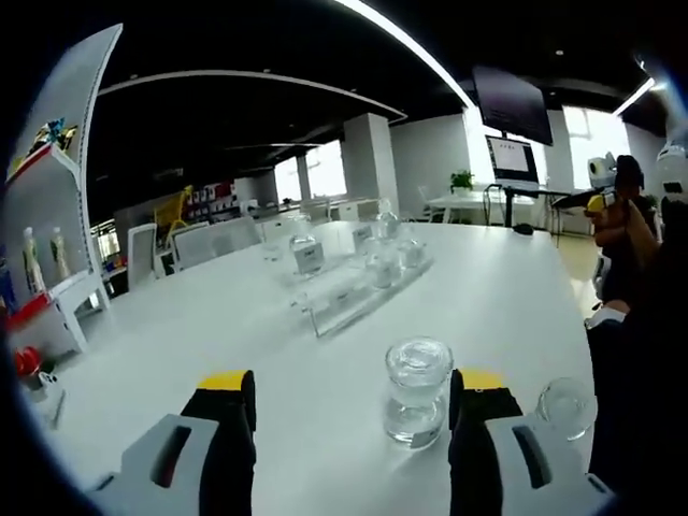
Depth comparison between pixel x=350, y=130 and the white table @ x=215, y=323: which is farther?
pixel x=350, y=130

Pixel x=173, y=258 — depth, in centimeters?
168.3 centimeters

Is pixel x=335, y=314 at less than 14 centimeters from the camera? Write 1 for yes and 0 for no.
0

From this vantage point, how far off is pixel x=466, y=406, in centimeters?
6.5 centimeters

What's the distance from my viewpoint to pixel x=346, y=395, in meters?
0.197 meters

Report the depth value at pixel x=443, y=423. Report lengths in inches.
5.7 inches

